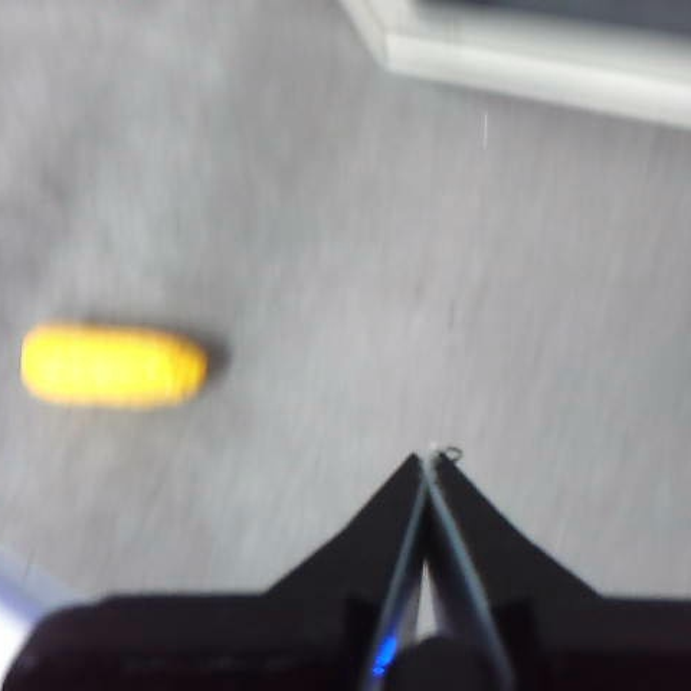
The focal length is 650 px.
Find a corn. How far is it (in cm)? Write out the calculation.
Pixel: (71, 363)
Endpoints: (20, 362), (206, 369)
Size in the image = √((206 - 20)² + (369 - 362)²) = 186 px
Actual size ≈ 12.7 cm
Depth = focal length · actual size / size in the image = 650 · 12.7 / 186 = 44.4 cm
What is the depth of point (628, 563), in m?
0.331
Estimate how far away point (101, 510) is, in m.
0.433
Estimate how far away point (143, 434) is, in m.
0.434
